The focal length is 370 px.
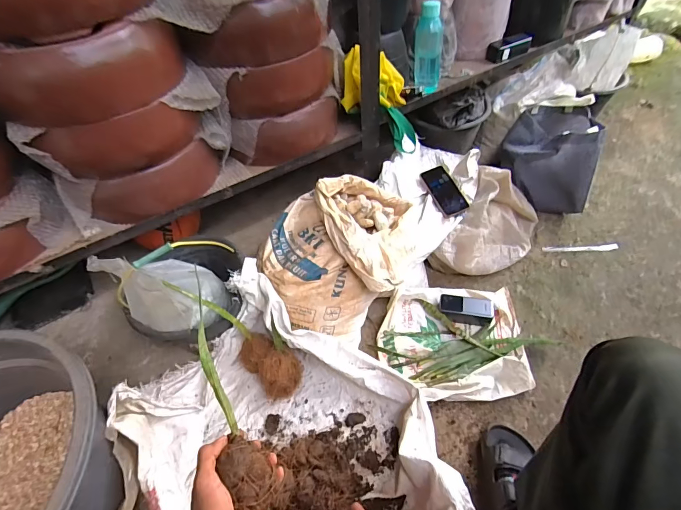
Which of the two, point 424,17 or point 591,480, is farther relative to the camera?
point 424,17

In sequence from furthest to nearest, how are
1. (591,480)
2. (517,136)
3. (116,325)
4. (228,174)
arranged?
(517,136), (116,325), (228,174), (591,480)

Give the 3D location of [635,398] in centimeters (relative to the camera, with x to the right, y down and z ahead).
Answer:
(28.8, 14.0, 36.0)

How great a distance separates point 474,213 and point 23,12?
992 mm

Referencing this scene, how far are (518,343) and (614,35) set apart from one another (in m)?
0.987

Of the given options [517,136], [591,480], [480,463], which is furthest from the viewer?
[517,136]

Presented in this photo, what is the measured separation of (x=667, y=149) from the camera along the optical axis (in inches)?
47.56

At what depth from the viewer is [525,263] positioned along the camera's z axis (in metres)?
1.037

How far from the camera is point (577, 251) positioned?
3.407 ft

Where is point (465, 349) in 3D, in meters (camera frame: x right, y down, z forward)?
(0.298, 0.225, 0.880)

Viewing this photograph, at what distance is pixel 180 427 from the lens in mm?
818

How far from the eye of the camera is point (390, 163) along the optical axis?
3.398ft

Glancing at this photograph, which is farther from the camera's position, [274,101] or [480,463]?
[274,101]

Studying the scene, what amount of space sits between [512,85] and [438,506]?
1.165m

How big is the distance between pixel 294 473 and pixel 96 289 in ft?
2.644

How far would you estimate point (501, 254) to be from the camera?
39.59 inches

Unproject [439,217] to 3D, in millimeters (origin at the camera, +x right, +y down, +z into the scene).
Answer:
(268, -101, 1002)

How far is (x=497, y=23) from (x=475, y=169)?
439 mm

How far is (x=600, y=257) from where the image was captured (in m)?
1.020

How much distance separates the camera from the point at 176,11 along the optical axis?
66.9 centimetres

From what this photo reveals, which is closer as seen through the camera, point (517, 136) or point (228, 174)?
point (228, 174)

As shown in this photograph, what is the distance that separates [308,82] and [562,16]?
829mm

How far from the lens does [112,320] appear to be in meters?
1.023
